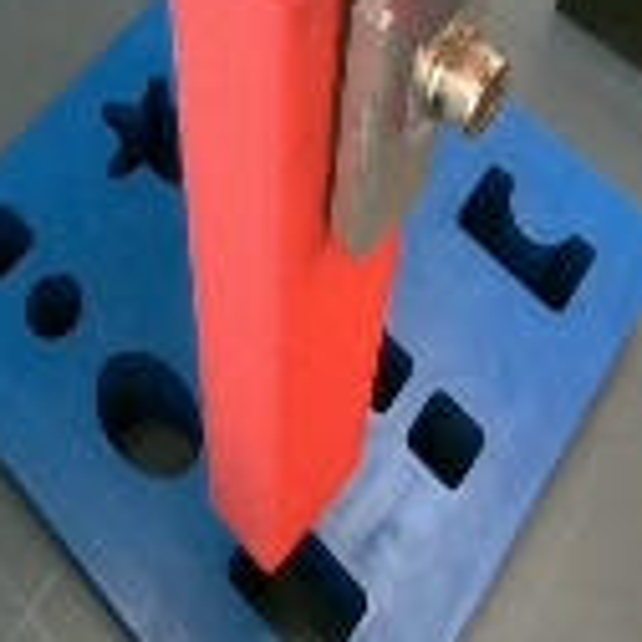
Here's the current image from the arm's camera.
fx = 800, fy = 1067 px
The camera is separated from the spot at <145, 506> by 10.9 in.
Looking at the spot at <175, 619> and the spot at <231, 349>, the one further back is the spot at <175, 619>.
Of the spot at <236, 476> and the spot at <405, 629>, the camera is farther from the spot at <405, 629>.
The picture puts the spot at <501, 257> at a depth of 13.9 in.
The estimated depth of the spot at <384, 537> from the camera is 11.0 in.
